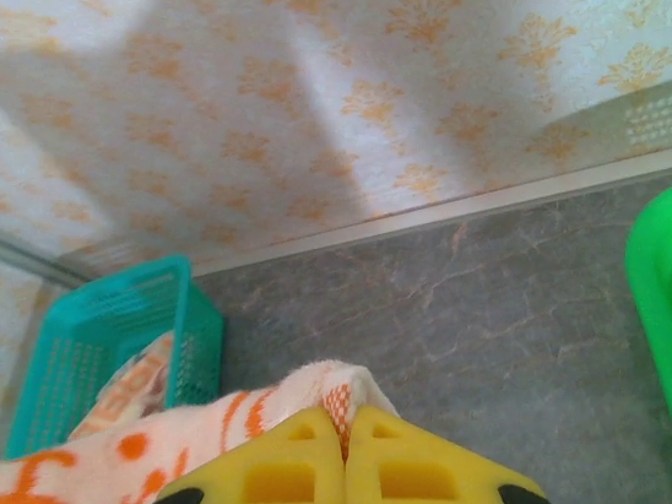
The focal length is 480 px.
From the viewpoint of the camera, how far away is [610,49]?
1.215ft

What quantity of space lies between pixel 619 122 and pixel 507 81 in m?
0.124

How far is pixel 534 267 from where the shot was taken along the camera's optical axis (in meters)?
0.458

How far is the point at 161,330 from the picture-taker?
666 mm

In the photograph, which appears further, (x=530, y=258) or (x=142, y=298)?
(x=142, y=298)

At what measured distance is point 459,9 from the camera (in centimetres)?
34.8

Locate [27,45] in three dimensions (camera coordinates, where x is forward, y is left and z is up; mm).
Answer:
(396, 253, 169)

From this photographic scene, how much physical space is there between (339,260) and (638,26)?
36.5 centimetres

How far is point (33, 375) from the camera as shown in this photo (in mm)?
602

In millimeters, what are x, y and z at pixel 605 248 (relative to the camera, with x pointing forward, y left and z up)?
(432, -247, 3)

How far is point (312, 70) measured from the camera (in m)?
0.404

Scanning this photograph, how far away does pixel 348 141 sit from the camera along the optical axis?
0.479 meters

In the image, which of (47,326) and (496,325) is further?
(47,326)

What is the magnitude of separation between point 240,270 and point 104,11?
0.358m

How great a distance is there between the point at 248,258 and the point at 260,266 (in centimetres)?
3.1

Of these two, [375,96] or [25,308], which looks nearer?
[375,96]

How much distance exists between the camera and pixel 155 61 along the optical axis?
405mm

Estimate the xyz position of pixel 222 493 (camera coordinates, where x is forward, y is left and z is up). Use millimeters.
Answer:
(63, 15, -32)

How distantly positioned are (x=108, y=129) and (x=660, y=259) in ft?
1.636

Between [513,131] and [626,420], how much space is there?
0.268m

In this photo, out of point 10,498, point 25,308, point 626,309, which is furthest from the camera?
point 25,308

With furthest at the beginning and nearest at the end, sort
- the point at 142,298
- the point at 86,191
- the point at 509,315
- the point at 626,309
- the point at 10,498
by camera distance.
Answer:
the point at 142,298
the point at 86,191
the point at 509,315
the point at 626,309
the point at 10,498

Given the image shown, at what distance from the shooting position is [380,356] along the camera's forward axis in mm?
496
